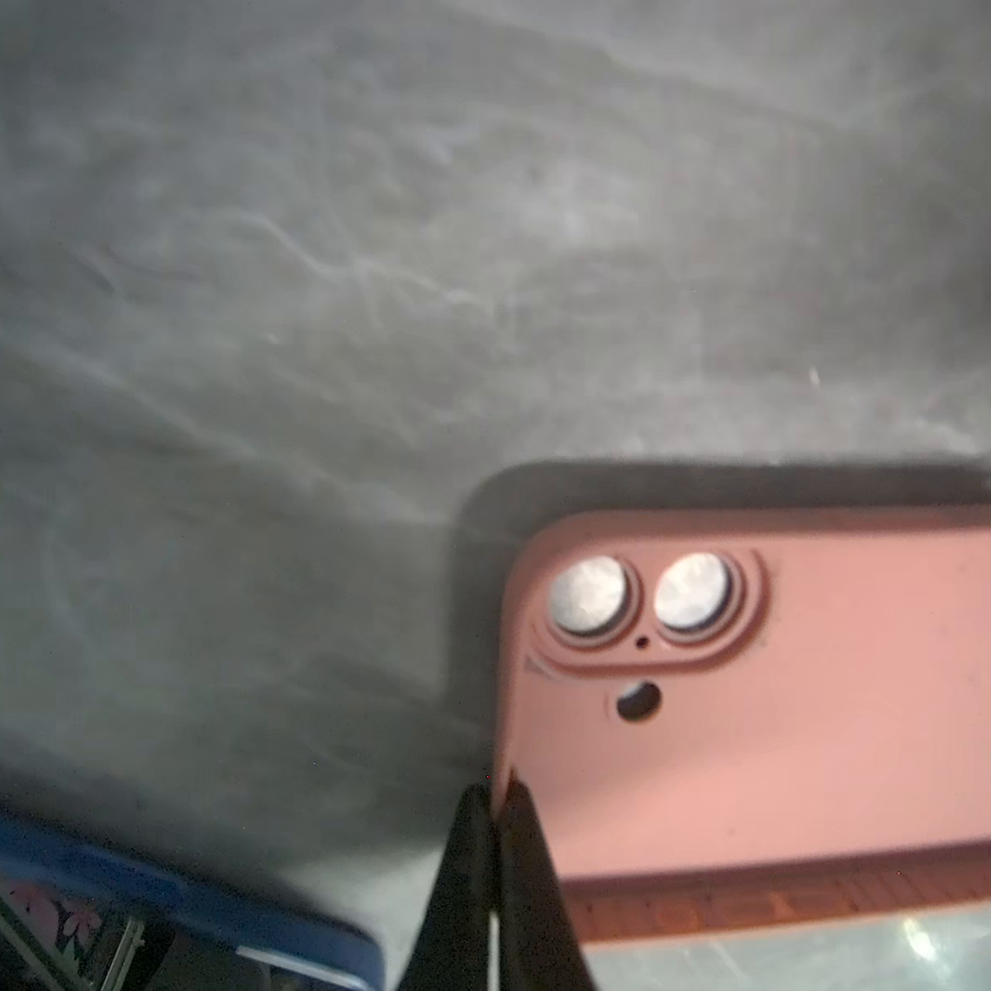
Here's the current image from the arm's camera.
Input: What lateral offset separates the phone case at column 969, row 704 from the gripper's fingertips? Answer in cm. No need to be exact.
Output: right: 9 centimeters
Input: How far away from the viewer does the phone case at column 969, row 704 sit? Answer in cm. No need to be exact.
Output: 10 centimeters
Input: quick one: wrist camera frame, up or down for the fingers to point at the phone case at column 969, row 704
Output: up
